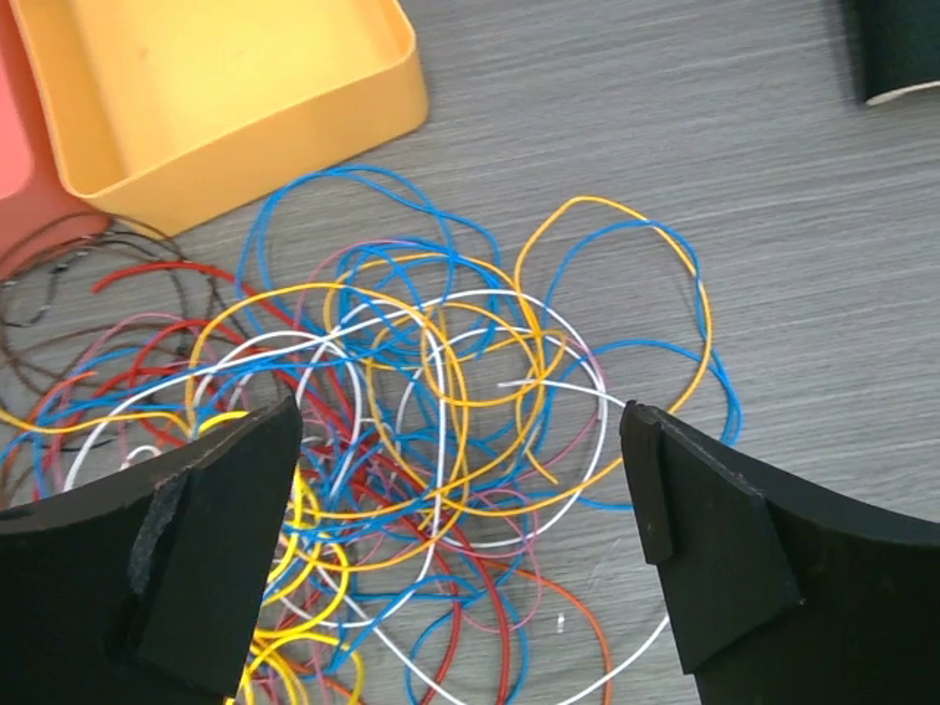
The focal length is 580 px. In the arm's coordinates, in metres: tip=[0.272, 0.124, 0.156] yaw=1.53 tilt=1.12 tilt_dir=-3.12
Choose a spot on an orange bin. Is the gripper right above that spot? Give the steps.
Orange bin: at (34, 199)
Going straight down, the gripper lands at: (498, 454)
Offset right in the image: about -0.223 m
Offset up in the image: about 0.120 m
Image right, in the arm's axes = (cos(yaw), sin(yaw)) = (cos(1.53), sin(1.53)) = (0.041, 0.999)
Image up, in the arm's axes = (-sin(yaw), cos(yaw)) = (-0.999, 0.041)
Move = offset right * image right + offset up * image up = -0.223 * (0.041, 0.999) + 0.120 * (-0.999, 0.041) = (-0.129, -0.218) m
New position = tip + move = (0.272, 0.124) + (-0.129, -0.218) = (0.143, -0.094) m
Distance to move = sqrt((-0.129)^2 + (-0.218)^2) = 0.253 m
Lined up (within 0.02 m)? 0.253 >= 0.02, so no
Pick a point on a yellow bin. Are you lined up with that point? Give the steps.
Yellow bin: at (187, 106)
Going straight down, the gripper lands at: (498, 454)
Offset right in the image: about -0.186 m
Offset up in the image: about 0.206 m
Image right, in the arm's axes = (cos(yaw), sin(yaw)) = (cos(1.53), sin(1.53)) = (0.041, 0.999)
Image up, in the arm's axes = (-sin(yaw), cos(yaw)) = (-0.999, 0.041)
Move = offset right * image right + offset up * image up = -0.186 * (0.041, 0.999) + 0.206 * (-0.999, 0.041) = (-0.213, -0.177) m
New position = tip + move = (0.272, 0.124) + (-0.213, -0.177) = (0.059, -0.053) m
Distance to move = sqrt((-0.213)^2 + (-0.177)^2) = 0.277 m
Lined up (within 0.02 m)? 0.277 >= 0.02, so no
